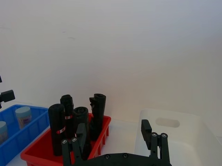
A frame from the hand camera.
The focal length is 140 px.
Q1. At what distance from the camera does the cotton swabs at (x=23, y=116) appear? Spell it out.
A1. Fifty centimetres.

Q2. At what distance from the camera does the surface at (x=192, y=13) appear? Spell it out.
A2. Forty-two centimetres.

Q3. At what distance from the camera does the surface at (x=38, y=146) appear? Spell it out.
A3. Thirty-eight centimetres.

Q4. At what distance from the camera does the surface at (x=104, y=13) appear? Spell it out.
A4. Forty-nine centimetres.

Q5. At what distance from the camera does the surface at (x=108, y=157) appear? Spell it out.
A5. Eleven centimetres.

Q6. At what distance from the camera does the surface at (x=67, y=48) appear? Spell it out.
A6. Fifty-eight centimetres.

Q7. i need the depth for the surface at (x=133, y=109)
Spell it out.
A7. Fifty-eight centimetres.

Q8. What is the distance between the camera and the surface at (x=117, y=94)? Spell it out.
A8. Fifty-eight centimetres.

